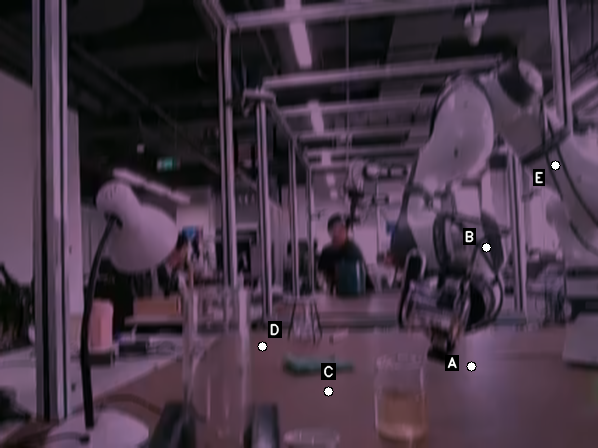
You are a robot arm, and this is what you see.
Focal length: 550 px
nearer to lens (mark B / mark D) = mark B
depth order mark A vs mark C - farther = mark A
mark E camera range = 120.6 cm
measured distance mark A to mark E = 46.7 cm
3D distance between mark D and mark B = 83.8 cm
